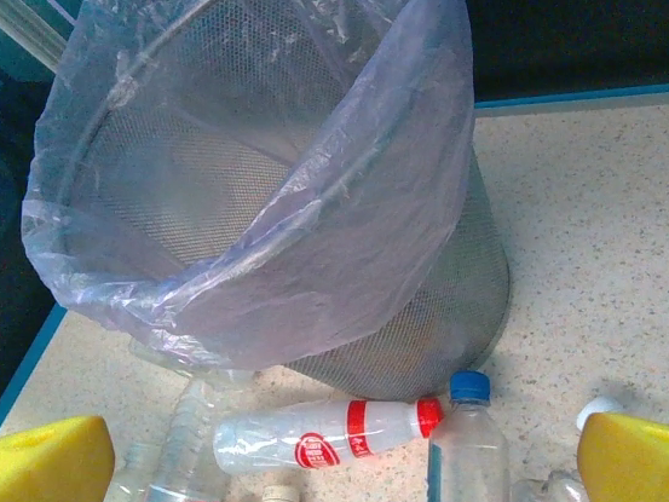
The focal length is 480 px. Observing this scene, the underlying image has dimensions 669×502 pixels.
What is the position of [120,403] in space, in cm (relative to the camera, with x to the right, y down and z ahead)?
(-27.2, 19.4, 59.4)

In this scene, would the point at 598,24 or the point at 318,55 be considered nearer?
the point at 318,55

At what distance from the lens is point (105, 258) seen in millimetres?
284

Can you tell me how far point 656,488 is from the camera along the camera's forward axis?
0.071m

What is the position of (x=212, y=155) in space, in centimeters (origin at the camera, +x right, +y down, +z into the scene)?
(-10.3, -8.0, 40.0)

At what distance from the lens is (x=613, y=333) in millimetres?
364

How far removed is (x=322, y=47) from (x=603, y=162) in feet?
0.920

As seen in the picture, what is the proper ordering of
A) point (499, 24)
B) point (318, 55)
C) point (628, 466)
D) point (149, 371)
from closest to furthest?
1. point (628, 466)
2. point (318, 55)
3. point (499, 24)
4. point (149, 371)

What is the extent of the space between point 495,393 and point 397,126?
28.2 cm

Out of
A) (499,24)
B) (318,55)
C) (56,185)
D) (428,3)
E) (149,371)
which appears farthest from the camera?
(149,371)

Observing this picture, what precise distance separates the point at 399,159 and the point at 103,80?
25.1 cm

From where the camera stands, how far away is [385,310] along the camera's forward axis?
23.7cm

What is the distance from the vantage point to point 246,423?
1.381 feet

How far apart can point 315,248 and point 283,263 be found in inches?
0.54

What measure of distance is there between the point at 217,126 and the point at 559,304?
32.2 cm

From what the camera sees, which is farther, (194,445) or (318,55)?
(194,445)

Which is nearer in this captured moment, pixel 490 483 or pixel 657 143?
pixel 490 483

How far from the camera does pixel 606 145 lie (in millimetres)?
446

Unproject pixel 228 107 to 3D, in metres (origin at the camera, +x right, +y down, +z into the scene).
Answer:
(-0.087, -0.118, 0.391)

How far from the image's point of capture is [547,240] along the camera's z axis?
0.429 m

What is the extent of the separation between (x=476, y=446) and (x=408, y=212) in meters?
0.202

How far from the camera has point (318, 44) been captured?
1.187ft

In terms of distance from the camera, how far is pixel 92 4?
324mm
